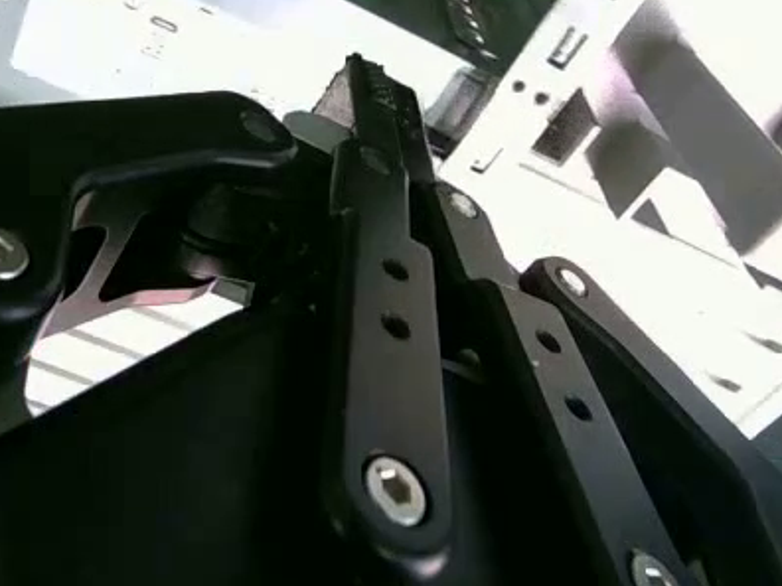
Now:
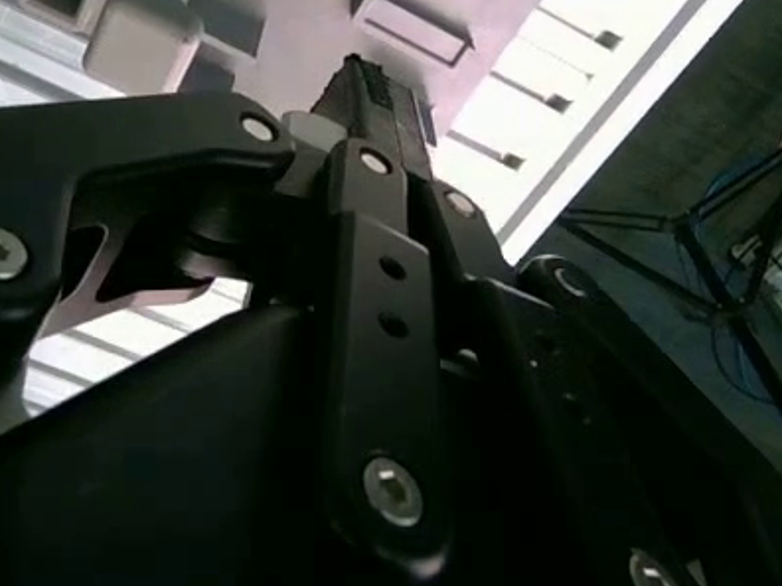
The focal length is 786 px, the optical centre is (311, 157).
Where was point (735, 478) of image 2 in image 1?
on the gripper
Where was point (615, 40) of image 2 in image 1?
out of view
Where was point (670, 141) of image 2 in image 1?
out of view
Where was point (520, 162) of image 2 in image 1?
out of view
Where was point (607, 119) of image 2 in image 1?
out of view
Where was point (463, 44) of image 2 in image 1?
out of view
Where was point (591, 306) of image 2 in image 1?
on the gripper
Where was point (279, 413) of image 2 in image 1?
on the gripper
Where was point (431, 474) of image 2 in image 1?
on the gripper
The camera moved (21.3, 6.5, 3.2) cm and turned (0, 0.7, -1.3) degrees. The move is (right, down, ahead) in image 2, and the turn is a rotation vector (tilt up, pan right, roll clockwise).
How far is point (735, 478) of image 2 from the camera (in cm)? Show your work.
In image 1: it moves with the camera, so can't triangulate
Estimated depth: about 9.2 cm
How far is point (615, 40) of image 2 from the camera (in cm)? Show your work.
In image 1: out of view, so can't triangulate
Estimated depth: about 38.1 cm
